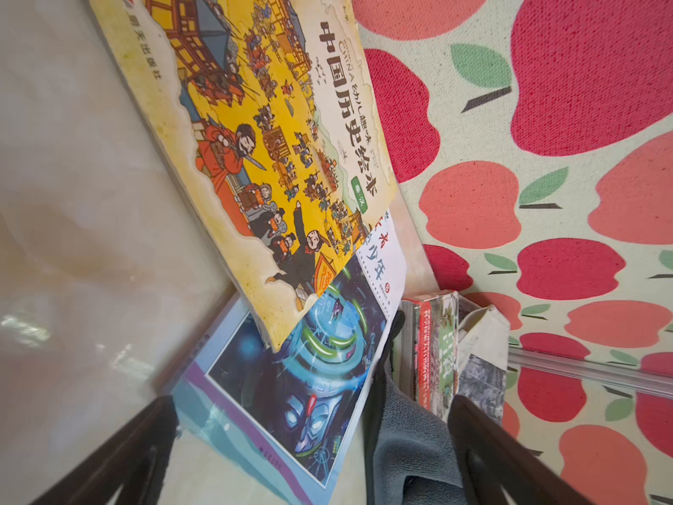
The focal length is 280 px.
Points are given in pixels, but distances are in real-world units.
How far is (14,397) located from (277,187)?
0.140 metres

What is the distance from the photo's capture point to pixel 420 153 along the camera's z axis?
37.7cm

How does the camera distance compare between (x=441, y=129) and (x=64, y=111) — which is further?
(x=441, y=129)

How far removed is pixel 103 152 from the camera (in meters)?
0.104

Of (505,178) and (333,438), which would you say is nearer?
(333,438)

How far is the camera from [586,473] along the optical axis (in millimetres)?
646

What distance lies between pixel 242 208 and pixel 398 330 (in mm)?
267

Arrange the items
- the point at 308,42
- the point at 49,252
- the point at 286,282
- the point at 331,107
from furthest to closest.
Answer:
the point at 331,107
the point at 308,42
the point at 286,282
the point at 49,252

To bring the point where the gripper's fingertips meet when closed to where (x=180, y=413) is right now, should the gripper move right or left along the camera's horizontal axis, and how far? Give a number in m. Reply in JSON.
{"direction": "left", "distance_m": 0.065}

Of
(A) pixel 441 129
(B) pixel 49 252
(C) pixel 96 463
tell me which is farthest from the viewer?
(A) pixel 441 129

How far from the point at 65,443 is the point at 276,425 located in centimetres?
11.2

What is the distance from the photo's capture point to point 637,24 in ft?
0.769

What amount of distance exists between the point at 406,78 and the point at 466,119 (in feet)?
0.265

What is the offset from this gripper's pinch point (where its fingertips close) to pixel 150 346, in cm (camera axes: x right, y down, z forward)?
(-7.5, -0.9, 2.5)

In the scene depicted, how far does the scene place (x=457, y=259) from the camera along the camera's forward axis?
549 millimetres

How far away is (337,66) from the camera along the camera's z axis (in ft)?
0.770

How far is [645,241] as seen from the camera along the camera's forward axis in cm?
40.6

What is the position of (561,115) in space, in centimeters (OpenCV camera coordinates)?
(22.3, -12.8, 30.0)

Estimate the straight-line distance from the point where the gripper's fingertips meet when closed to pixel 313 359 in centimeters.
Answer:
12.5

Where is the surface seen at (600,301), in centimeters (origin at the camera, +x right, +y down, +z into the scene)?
(45.6, 7.9, 53.7)

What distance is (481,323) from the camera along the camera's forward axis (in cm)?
55.9

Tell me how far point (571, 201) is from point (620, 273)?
181 mm

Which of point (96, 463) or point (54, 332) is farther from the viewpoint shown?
point (54, 332)

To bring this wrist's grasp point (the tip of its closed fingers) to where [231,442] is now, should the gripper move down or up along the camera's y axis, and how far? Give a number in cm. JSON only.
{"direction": "down", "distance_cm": 4.9}

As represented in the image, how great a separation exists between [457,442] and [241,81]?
18.5 cm

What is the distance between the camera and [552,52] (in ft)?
0.851

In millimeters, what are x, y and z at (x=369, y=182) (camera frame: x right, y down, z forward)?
(29, -63, 272)
